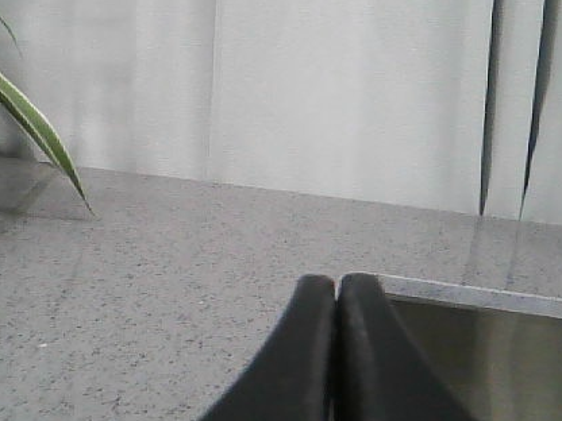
How far is the point at 220,169 from the leafy plant at 12,99? I need it in mm. Answer: 234 mm
Estimate how far from the lens the point at 349,126 is. I need it in mm. Answer: 625 mm
Which of the leafy plant at 12,99 or the point at 410,65 is the shorter distance from the camera? Answer: The leafy plant at 12,99
